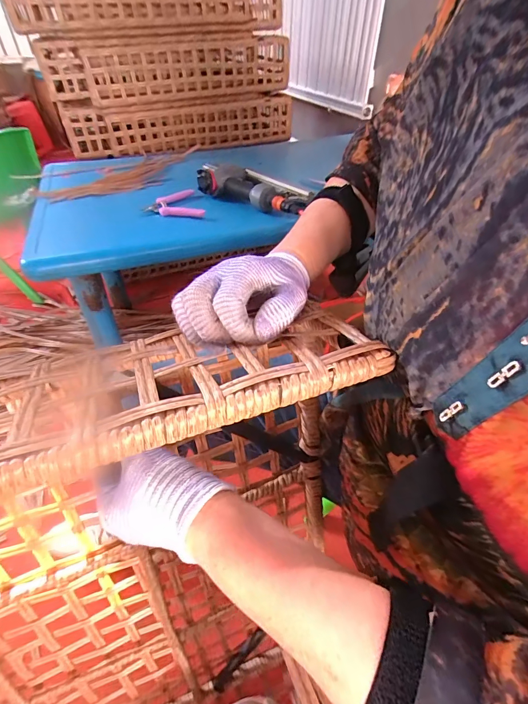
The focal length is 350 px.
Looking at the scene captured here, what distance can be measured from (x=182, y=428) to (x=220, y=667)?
1.999 ft

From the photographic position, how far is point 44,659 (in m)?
0.43

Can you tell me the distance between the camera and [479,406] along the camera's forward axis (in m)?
0.19

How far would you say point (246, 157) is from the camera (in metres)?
1.02

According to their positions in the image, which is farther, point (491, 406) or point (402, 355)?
point (402, 355)

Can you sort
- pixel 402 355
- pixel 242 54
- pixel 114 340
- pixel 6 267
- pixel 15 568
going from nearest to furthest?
pixel 402 355 → pixel 15 568 → pixel 114 340 → pixel 242 54 → pixel 6 267

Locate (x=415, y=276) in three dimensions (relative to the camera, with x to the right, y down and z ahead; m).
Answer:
(0.096, -0.048, 0.220)

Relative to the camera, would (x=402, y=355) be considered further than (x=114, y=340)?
No

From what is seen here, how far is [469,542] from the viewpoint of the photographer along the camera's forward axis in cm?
23.2

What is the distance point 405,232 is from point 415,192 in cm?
2.5

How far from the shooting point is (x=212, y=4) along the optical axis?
92.3 cm

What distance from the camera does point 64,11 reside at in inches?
34.30

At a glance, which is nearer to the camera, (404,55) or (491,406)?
(491,406)

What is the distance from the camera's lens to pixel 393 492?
269 millimetres

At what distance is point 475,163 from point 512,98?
29 mm

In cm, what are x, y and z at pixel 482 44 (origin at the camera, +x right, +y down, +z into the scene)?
(11.1, -15.7, 17.7)

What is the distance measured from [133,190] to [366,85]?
1.18 meters

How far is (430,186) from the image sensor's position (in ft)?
0.71

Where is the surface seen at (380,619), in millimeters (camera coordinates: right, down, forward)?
(61, 139, 181)

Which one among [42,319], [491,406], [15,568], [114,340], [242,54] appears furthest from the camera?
[42,319]

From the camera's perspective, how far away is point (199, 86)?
3.417 ft

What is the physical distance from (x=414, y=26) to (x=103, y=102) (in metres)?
1.21

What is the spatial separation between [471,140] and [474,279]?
0.249ft
